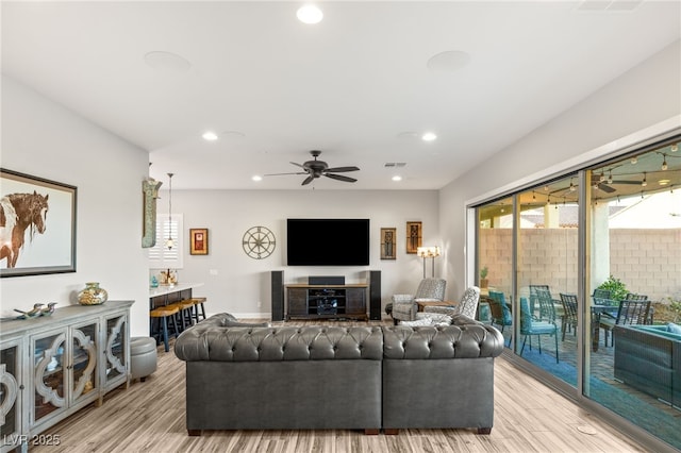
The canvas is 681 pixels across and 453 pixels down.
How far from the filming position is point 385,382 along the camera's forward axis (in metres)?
2.91

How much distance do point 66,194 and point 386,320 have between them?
6.22 meters

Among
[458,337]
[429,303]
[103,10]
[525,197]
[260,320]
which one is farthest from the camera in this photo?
[260,320]

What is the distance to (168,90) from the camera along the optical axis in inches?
127

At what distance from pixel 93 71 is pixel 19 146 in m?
0.91

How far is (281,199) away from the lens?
8570mm

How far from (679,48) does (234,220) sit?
7.71 meters

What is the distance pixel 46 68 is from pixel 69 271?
1.83 m

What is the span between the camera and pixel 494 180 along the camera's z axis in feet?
17.9

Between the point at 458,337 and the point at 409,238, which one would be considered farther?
the point at 409,238

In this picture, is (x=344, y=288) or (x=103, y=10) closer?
(x=103, y=10)

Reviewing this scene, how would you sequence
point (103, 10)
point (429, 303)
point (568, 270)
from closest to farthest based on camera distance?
point (103, 10), point (568, 270), point (429, 303)

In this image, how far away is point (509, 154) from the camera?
16.3 feet

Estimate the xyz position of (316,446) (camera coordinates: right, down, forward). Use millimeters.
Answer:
(-178, 1631, 2812)

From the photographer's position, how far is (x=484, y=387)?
2.91 meters

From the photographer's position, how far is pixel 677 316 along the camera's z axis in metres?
2.69

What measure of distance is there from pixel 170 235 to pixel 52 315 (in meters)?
5.68

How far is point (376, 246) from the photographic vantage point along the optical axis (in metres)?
8.60

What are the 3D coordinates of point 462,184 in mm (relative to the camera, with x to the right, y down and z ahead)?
(2246, -775, 6984)

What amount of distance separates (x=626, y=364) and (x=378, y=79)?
123 inches

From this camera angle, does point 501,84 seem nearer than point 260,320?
Yes

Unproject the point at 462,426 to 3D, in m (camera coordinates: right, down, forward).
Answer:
(0.95, 1.56, 2.95)

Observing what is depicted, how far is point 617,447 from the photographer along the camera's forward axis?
283 centimetres
